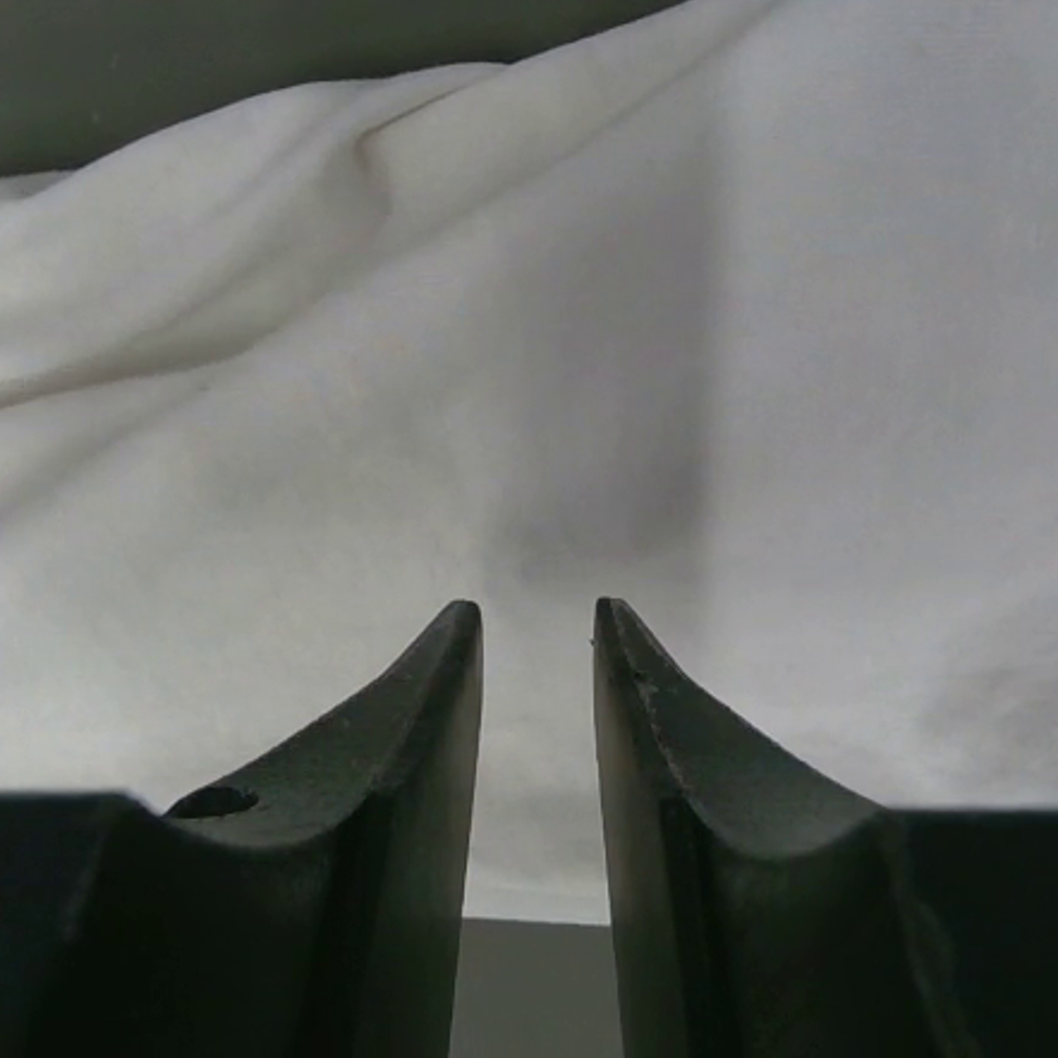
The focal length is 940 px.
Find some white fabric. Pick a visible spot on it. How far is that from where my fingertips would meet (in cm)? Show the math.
Where the fingertips would meet: at (536, 619), depth ≈ 14.9 cm
White fabric: at (843, 314), depth ≈ 14.5 cm
Forward = object depth - fingertip depth = 14.5 - 14.9 = -0.4 cm
Right of the fingertips ≈ 4.8 cm
Down from the fingertips ≈ -4.7 cm
Distance = √(forward² + right² + down²) = √((-0.4)² + 4.8² + (-4.7)²) = 6.7 cm
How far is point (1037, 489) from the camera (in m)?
0.147
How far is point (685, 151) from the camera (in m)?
0.141
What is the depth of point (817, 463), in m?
0.151
